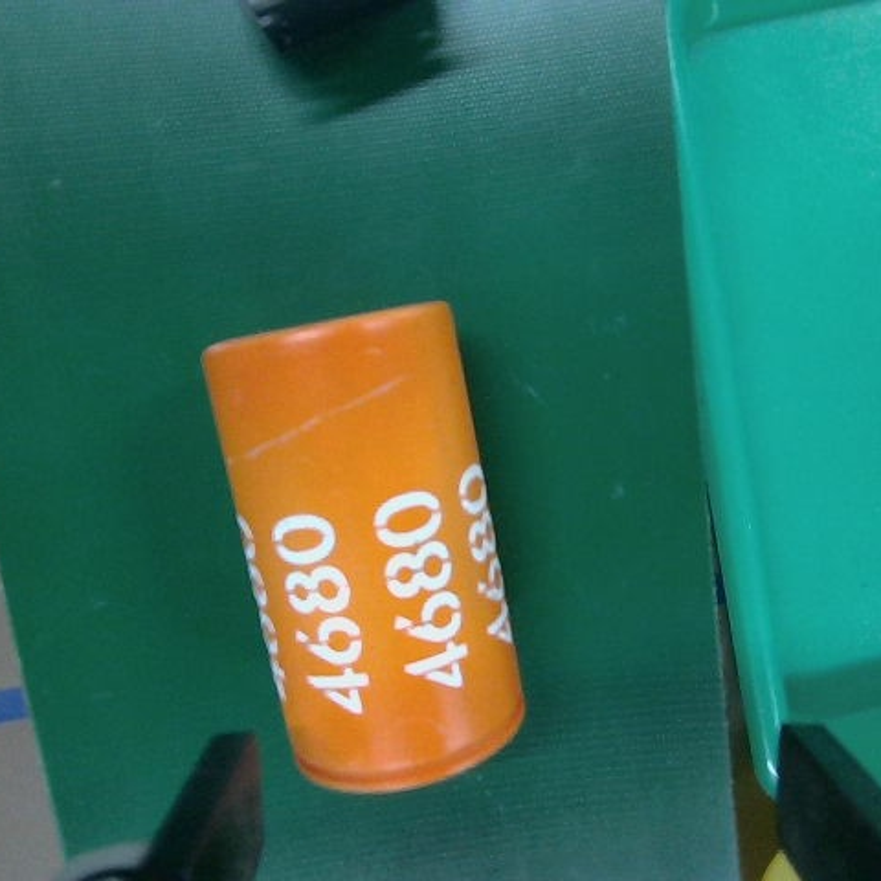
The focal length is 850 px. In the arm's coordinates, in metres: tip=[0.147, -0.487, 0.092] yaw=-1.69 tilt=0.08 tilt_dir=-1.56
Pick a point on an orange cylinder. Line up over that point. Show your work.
Orange cylinder: pixel (345, 432)
Where the gripper would land: (496, 698)
Gap right in the picture: about -0.028 m
Gap up in the picture: about 0.062 m
Picture right, in the arm's axes = (cos(yaw), sin(yaw)) = (cos(-1.69), sin(-1.69)) = (-0.119, -0.993)
Picture up, in the arm's axes = (-sin(yaw), cos(yaw)) = (0.993, -0.119)
Move = gap right * picture right + gap up * picture up = -0.028 * (-0.119, -0.993) + 0.062 * (0.993, -0.119) = (0.065, 0.020) m
Goal = tip + move = (0.147, -0.487) + (0.065, 0.020) = (0.212, -0.467) m
Length of the move = sqrt(0.065^2 + 0.020^2) = 0.068 m
Lined up before the move (within 0.02 m)? 0.068 >= 0.02, so no
